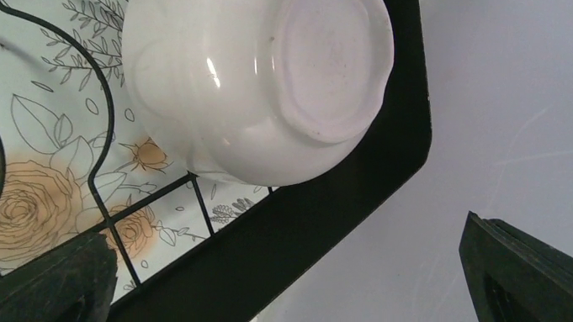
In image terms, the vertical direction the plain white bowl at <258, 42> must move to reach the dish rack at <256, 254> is down.
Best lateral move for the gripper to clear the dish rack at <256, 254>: right.
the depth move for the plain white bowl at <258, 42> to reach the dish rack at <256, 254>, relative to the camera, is farther
